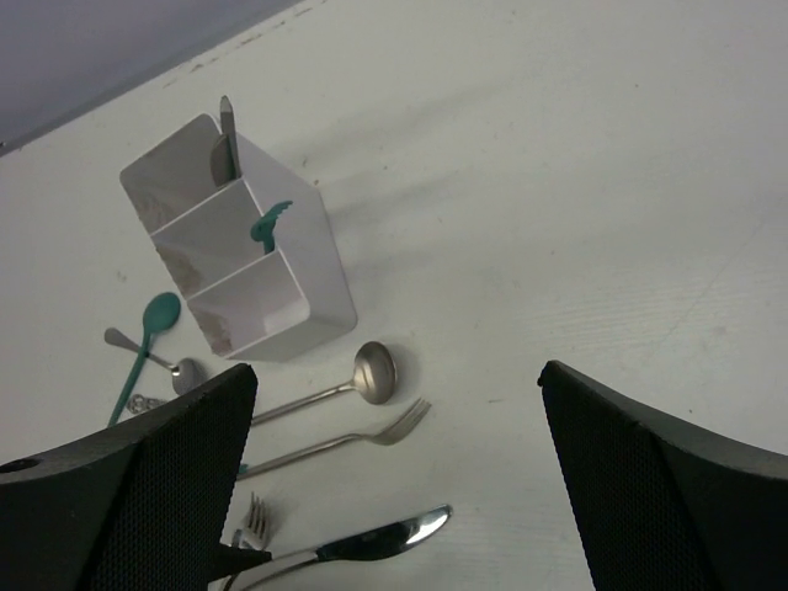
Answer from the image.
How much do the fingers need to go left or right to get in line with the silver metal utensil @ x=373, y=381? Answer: Should be 22 mm left.
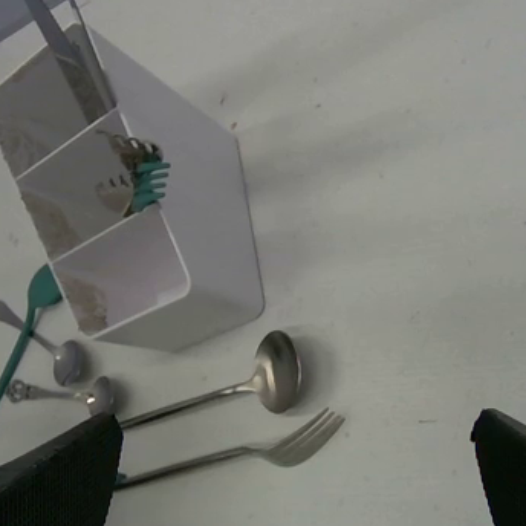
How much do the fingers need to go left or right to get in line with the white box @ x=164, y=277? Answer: Should be 88 mm left.
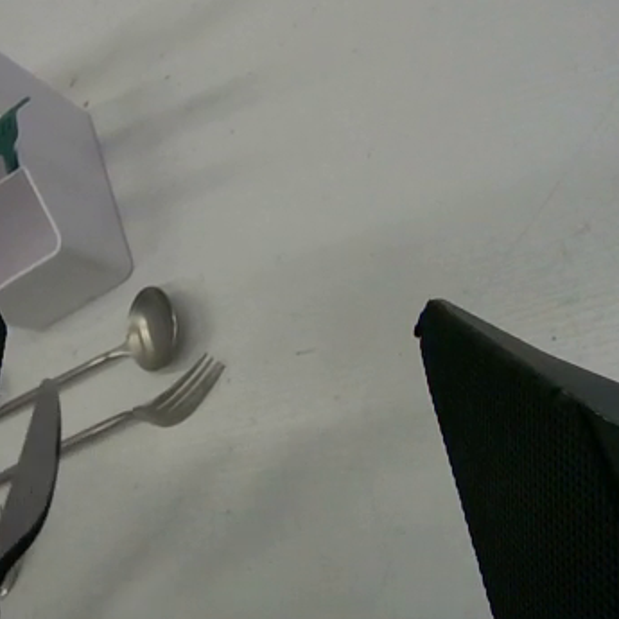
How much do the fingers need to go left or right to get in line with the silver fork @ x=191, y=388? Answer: Should be 15 mm left.
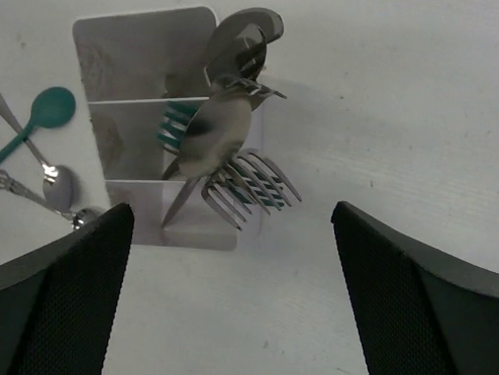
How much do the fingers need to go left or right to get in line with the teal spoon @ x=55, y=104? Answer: Should be 180 mm left.
